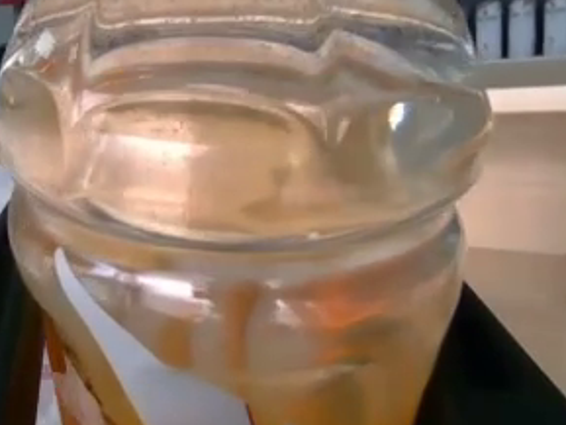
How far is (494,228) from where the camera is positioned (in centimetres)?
64.5

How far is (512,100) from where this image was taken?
521 mm

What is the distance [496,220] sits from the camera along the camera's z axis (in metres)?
0.642

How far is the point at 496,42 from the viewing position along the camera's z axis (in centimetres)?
190.8

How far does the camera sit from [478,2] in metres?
1.954

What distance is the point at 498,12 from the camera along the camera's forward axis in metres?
1.863

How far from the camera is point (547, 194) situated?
616 mm
